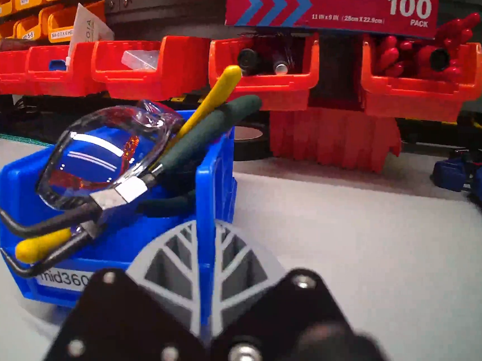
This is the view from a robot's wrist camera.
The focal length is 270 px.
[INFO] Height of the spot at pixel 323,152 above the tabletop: 17 millimetres
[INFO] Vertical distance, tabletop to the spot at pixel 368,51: 136 millimetres
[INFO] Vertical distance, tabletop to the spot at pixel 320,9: 169 millimetres
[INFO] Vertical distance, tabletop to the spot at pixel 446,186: 0 millimetres
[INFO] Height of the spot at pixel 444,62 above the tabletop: 131 millimetres
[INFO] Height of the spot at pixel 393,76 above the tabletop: 116 millimetres
